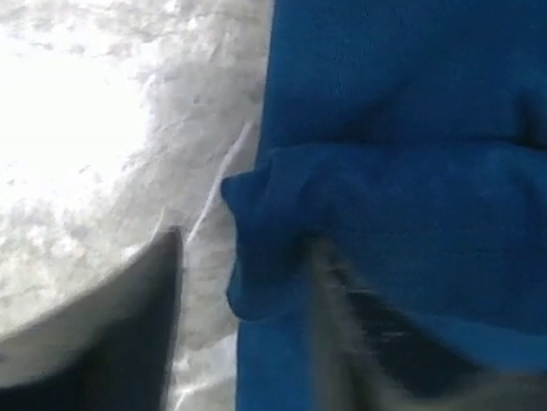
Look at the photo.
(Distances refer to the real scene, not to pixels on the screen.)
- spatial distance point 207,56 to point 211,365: 9.8 cm
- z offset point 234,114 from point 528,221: 2.3 cm
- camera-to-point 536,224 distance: 14.3 cm
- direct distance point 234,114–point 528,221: 7.8 cm
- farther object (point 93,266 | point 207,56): point 93,266
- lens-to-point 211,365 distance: 20.1 cm
